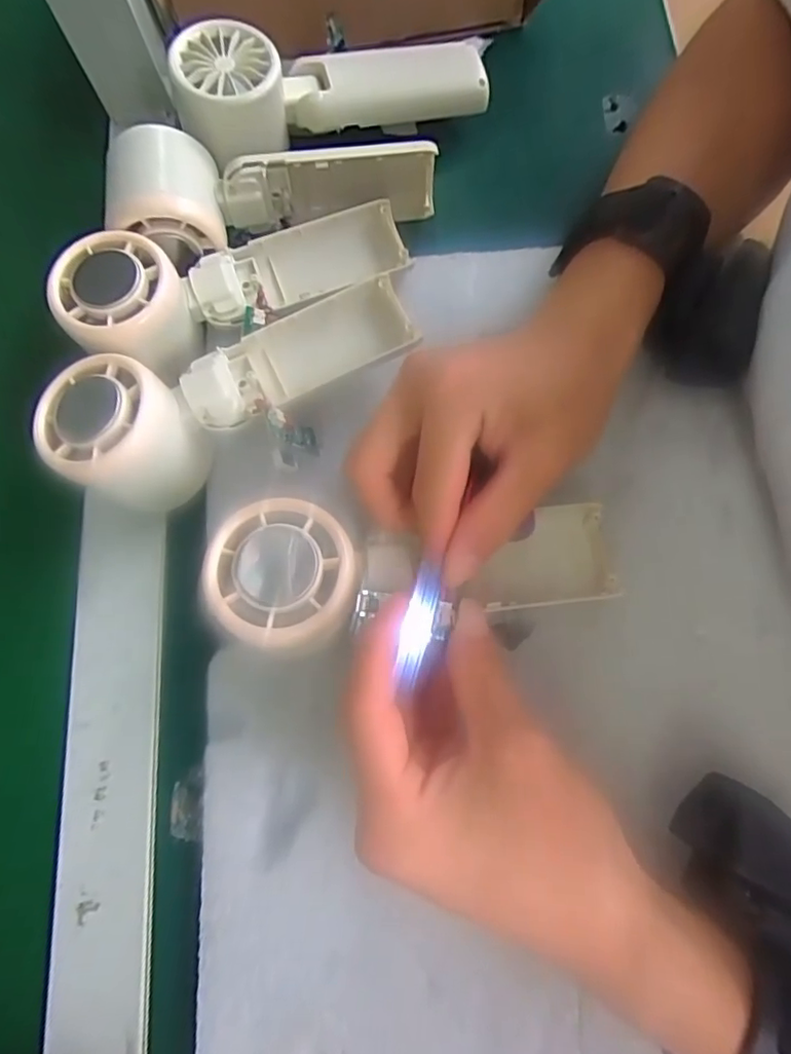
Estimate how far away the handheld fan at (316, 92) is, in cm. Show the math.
Endpoints: (175, 107), (473, 44)
Real size ≈ 16.1 cm
Size in pixels = √((473 - 175)² + (107 - 44)²) = 305 px
Focal length ≈ 590 px
Depth = focal length · real size / size in pixels = 590 · 16.1 / 305 = 31.1 cm
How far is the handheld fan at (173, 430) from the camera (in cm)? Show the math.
Endpoints: (33, 444), (418, 336)
Real size ≈ 18.2 cm
Size in pixels = √((418 - 33)² + (444 - 336)²) = 400 px
Depth = focal length · real size / size in pixels = 590 · 18.2 / 400 = 26.8 cm
